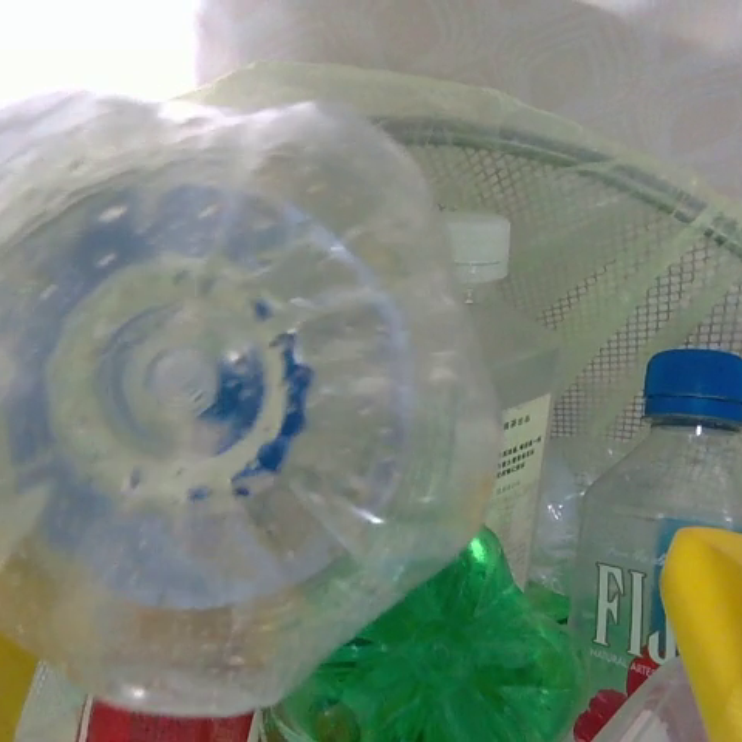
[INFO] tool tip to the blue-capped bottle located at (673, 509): 5.4 inches.
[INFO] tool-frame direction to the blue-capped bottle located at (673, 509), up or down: Down.
